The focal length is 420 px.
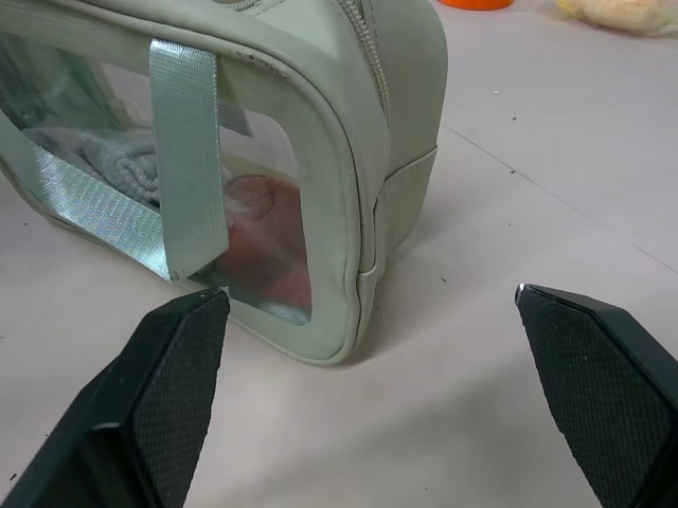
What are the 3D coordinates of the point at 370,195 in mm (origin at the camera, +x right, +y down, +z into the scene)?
(12, -19, 137)

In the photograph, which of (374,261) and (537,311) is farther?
(374,261)

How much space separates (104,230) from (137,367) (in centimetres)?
15.6

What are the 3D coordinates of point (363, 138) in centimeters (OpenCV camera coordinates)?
(0.9, -3.5, 12.7)

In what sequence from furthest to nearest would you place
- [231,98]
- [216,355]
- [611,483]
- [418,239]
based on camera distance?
[418,239]
[231,98]
[216,355]
[611,483]

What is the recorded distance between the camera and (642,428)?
0.204 feet

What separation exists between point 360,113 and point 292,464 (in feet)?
0.45

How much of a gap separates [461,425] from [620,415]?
0.11m

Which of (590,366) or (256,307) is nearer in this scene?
(590,366)

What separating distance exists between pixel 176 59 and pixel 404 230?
0.423 feet

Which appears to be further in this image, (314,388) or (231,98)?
(314,388)

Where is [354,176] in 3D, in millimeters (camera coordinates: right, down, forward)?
(6, -24, 129)

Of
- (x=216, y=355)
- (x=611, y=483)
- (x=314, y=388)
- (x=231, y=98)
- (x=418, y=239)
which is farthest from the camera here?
(x=418, y=239)

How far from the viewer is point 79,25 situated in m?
0.14

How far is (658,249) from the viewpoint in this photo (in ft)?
0.80

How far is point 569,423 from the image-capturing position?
8.1cm

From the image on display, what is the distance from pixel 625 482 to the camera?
0.07m

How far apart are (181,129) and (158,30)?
0.03 meters

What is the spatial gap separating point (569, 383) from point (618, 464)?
0.02 m

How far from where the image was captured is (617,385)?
0.221 feet

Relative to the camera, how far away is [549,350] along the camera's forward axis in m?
0.09

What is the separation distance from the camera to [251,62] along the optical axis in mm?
114

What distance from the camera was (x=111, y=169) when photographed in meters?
0.21
